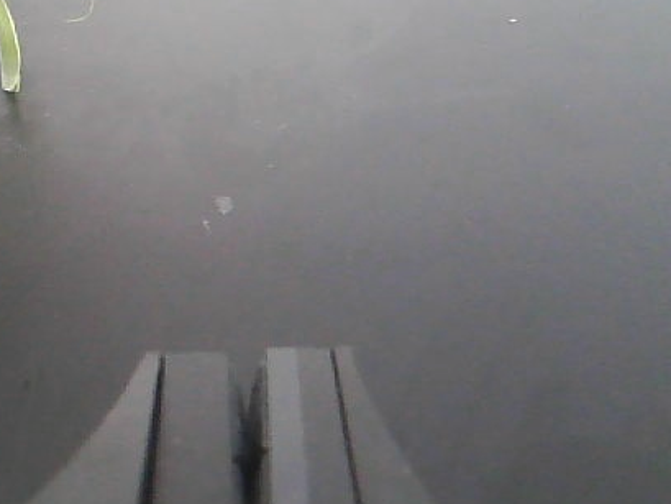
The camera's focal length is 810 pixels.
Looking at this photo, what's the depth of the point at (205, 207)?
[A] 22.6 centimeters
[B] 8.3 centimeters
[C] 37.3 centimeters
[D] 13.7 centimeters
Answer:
[C] 37.3 centimeters
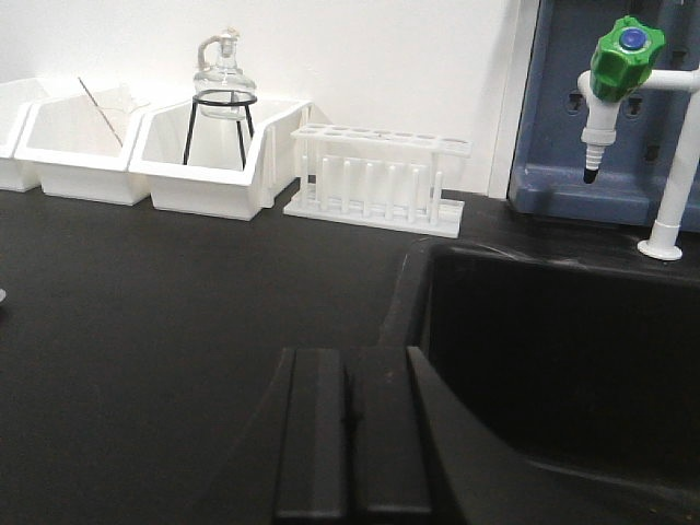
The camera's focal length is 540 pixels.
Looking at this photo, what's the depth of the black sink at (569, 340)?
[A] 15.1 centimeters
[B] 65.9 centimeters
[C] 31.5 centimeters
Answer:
[B] 65.9 centimeters
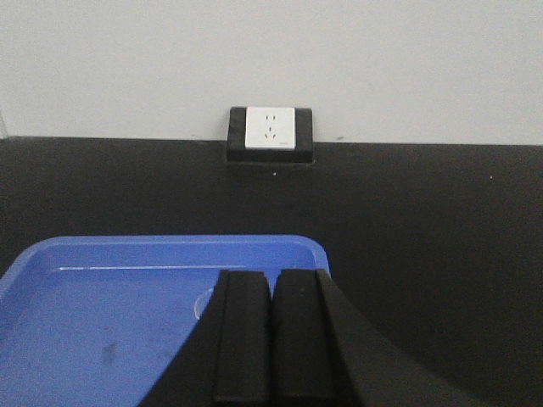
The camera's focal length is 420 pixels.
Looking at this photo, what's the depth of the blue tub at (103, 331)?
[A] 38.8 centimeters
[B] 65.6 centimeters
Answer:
[A] 38.8 centimeters
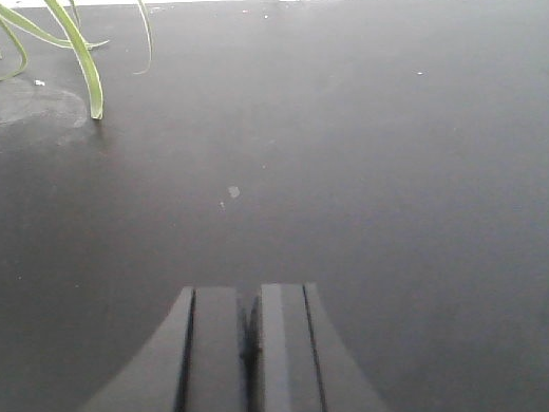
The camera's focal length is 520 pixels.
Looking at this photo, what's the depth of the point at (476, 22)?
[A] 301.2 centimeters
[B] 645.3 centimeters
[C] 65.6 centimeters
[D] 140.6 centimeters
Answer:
[C] 65.6 centimeters
